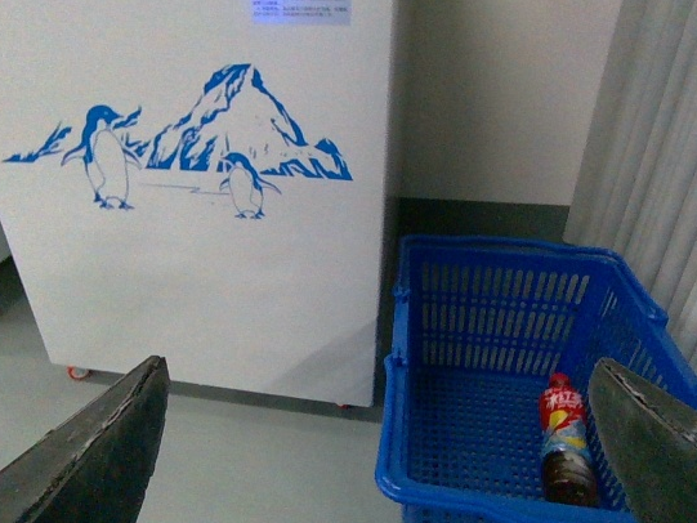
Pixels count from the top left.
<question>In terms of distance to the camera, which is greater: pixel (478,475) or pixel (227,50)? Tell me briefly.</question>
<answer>That's pixel (478,475).</answer>
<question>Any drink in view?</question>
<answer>Yes.</answer>
